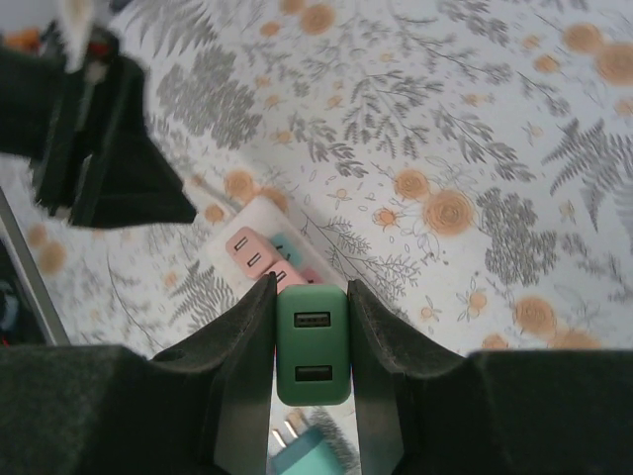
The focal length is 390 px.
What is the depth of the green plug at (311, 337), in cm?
13.0
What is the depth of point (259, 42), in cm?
44.1
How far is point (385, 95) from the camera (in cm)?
38.3
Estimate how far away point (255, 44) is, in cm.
44.2
